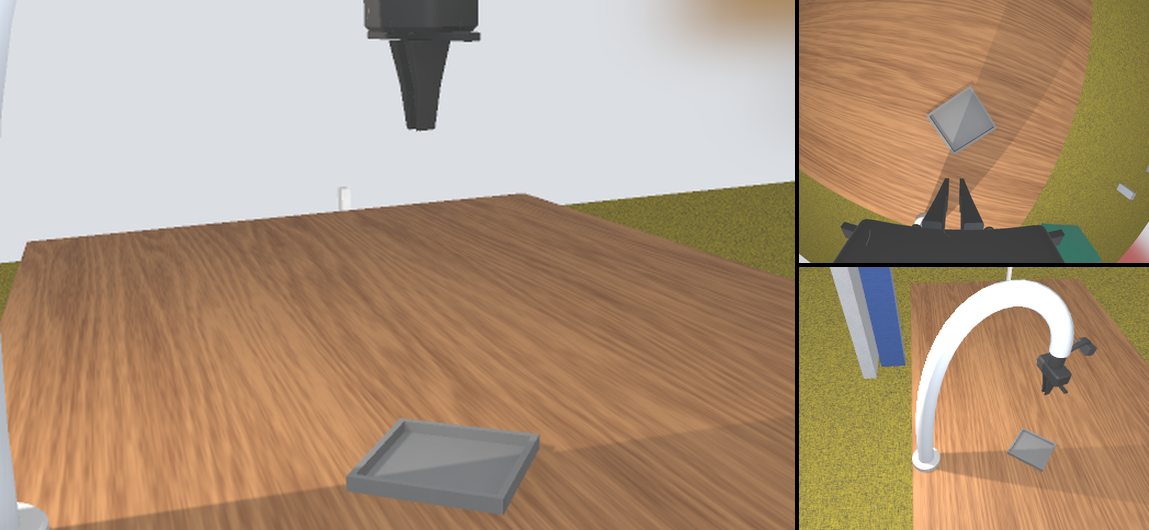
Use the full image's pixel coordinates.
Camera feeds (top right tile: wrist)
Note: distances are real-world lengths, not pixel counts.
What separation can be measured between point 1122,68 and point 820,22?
7.084 ft

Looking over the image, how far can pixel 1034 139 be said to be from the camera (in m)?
0.439

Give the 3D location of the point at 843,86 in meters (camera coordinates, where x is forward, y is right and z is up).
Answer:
(0.371, -0.377, 0.135)

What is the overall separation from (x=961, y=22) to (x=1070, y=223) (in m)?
2.004

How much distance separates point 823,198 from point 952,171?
6.259ft

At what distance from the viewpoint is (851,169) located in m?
0.428

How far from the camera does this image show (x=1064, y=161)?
4.104 feet

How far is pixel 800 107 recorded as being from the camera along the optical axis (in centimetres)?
36.5

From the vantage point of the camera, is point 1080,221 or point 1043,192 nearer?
point 1043,192

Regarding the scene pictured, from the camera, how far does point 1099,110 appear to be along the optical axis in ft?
3.861

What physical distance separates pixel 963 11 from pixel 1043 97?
30.8 cm

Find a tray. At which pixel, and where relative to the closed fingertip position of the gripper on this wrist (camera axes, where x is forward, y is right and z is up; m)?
[961,120], offset (0.272, -0.014, 0.074)

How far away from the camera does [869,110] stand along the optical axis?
1.291 feet

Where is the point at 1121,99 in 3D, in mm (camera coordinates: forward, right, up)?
(1170, 1454, 298)

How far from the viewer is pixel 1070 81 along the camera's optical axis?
1.344ft

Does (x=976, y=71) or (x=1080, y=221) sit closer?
(x=976, y=71)

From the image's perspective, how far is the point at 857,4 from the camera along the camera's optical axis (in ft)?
1.032
